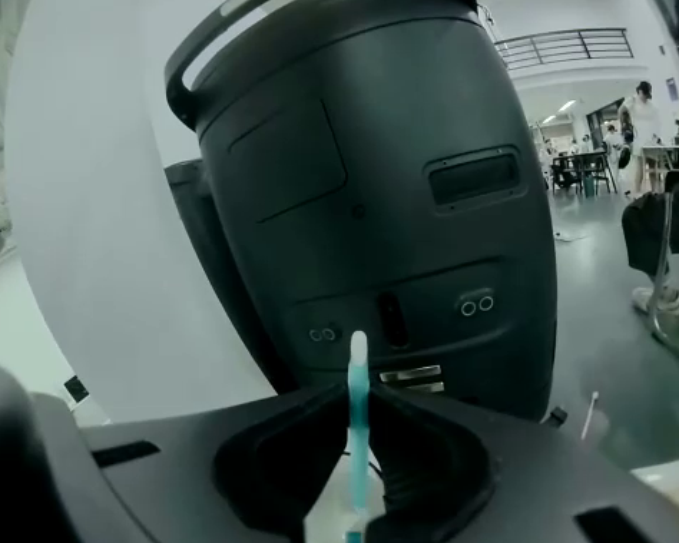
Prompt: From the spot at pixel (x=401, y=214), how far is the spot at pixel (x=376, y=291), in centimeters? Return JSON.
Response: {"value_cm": 10.6}

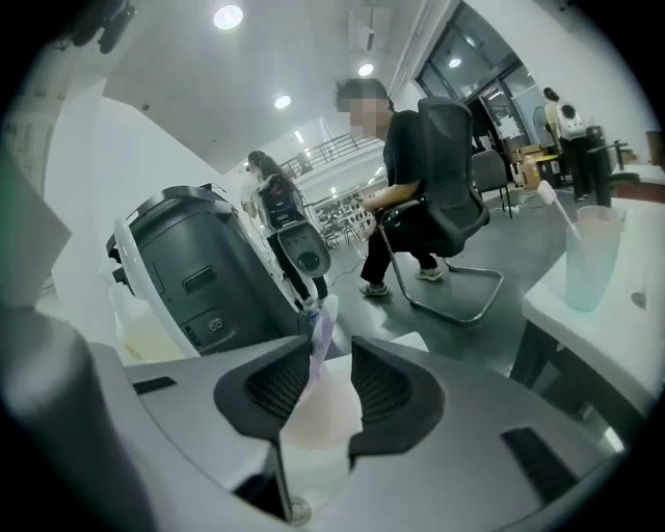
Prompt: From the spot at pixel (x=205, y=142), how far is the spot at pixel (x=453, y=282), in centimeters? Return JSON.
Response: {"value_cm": 623.0}

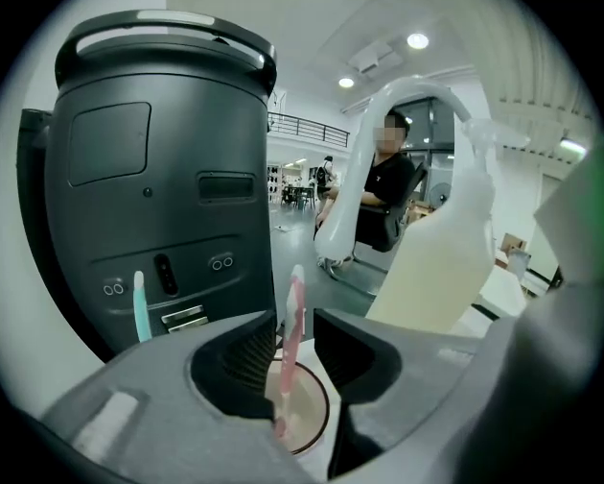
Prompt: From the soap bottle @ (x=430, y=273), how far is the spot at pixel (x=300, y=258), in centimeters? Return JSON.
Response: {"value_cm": 145.0}

